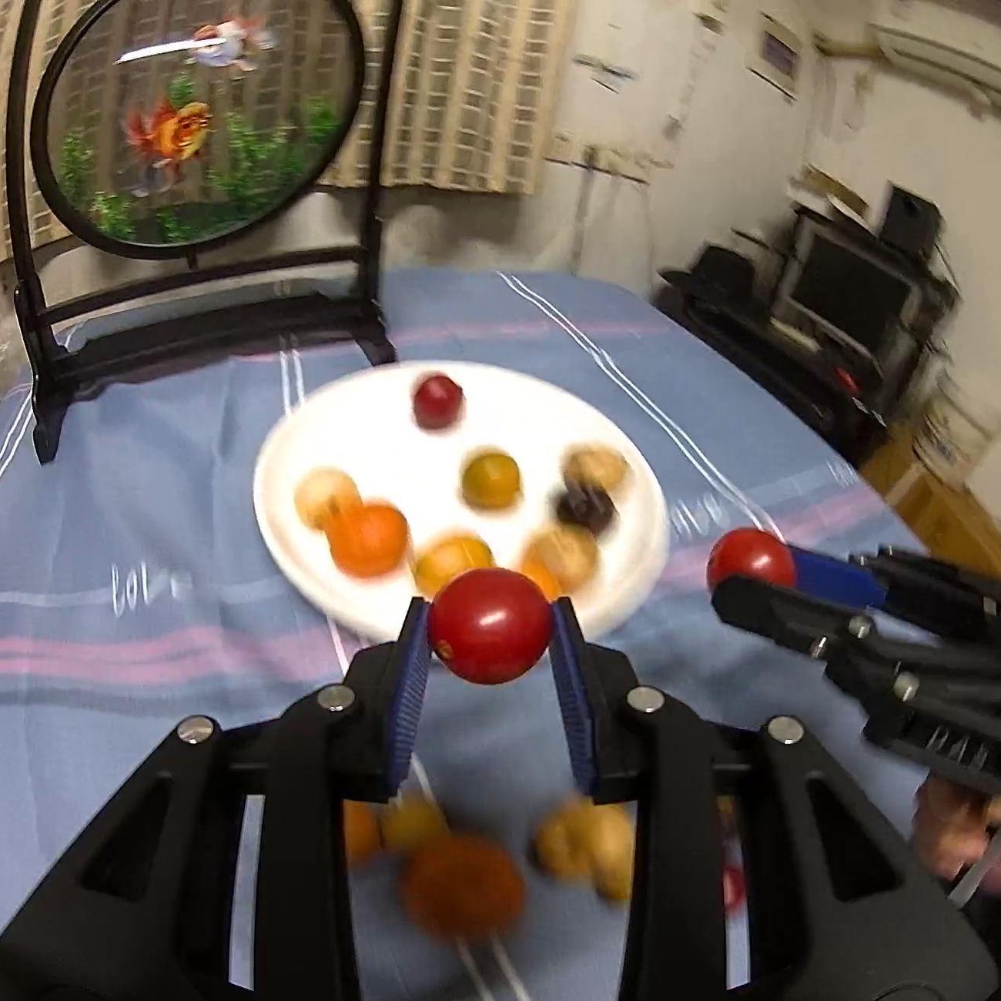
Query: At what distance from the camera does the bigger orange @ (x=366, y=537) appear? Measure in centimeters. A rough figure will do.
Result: 23 cm
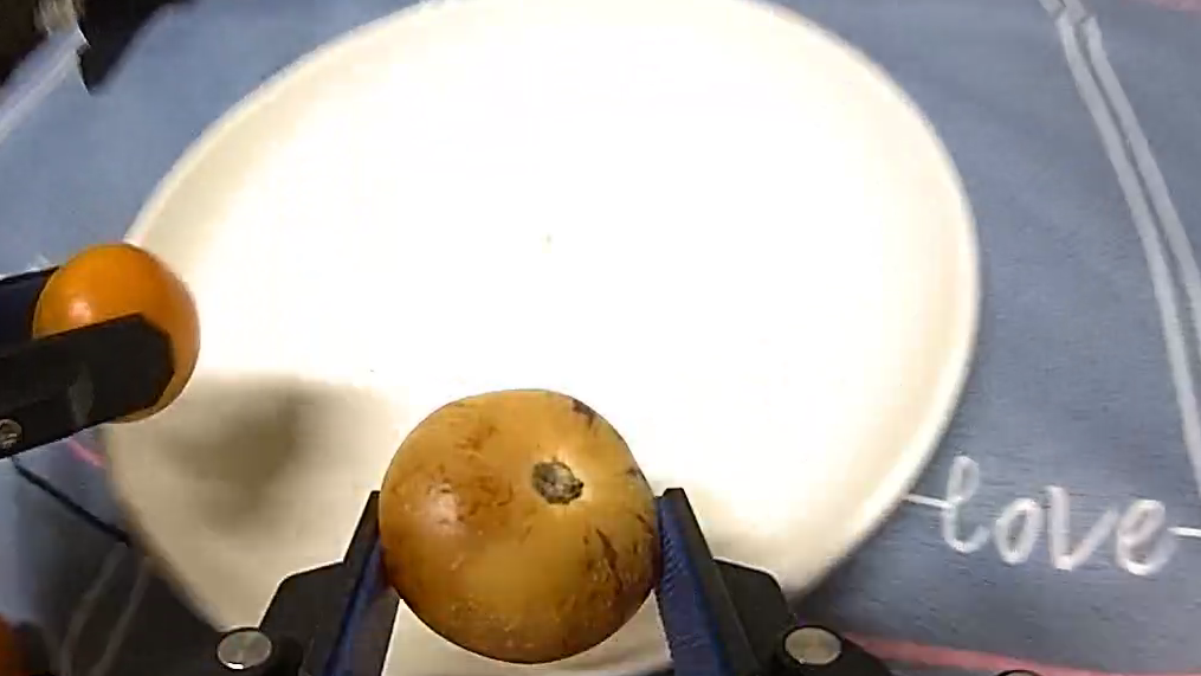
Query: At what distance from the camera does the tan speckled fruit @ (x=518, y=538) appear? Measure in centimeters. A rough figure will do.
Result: 10 cm
